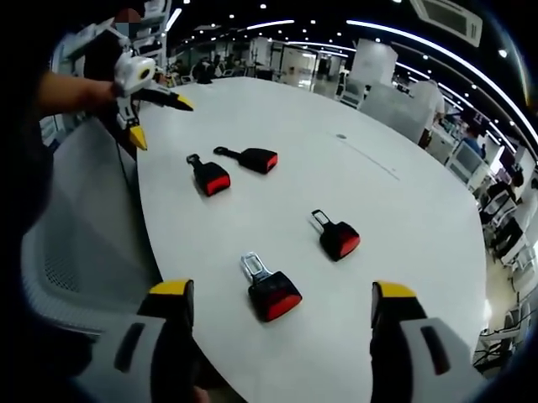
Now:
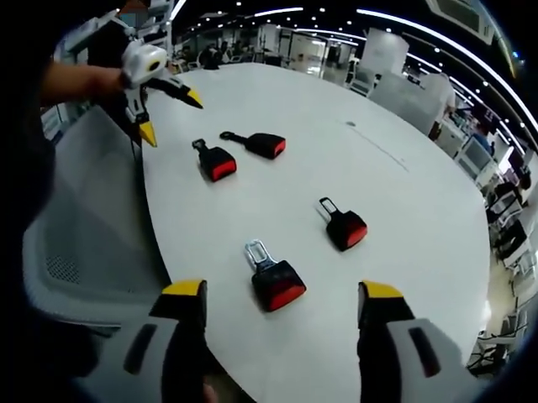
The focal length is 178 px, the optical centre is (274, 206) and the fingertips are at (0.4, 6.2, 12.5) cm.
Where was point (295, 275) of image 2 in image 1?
[291, 285]
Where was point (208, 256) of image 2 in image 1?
[205, 268]
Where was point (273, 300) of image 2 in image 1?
[270, 310]
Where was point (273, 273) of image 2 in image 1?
[269, 284]
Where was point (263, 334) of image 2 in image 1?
[260, 343]
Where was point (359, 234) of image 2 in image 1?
[352, 244]
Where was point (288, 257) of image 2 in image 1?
[283, 268]
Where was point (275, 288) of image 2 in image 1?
[271, 299]
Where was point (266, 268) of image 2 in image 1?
[262, 279]
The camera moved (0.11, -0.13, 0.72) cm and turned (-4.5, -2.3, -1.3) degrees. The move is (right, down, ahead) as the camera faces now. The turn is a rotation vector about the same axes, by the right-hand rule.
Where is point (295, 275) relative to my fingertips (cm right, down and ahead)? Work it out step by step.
Same point in image 1: (291, 285)
Lens distortion: small
With the camera's turn undone = (291, 285) rotated by (4.5, 2.3, 1.3) degrees = (296, 270)
Parallax in y = 270 - 275 = -5 px, too small to triangulate
Estimated depth: about 18.5 cm
Right of the camera: about 2.3 cm
Down from the camera: about 7.7 cm
From the fingertips = (right, down, depth) - fingertips = (2.3, 7.7, 18.5) - (0.4, 6.2, 12.5) = (1.9, 1.5, 6.0) cm
Between the fingers? no
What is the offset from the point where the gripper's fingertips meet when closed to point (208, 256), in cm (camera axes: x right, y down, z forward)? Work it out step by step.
Same point in image 1: (205, 268)
Lens distortion: small
With the camera's turn undone = (205, 268) rotated by (4.5, 2.3, 1.3) degrees = (213, 251)
Parallax in x = 213 - 208 = 5 px, too small to triangulate
Estimated depth: about 20.8 cm
Right of the camera: about -8.3 cm
Down from the camera: about 6.4 cm
From the fingertips = (right, down, depth) - fingertips = (-8.3, 6.4, 20.8) - (0.4, 6.2, 12.5) = (-8.7, 0.2, 8.3) cm
Between the fingers? no
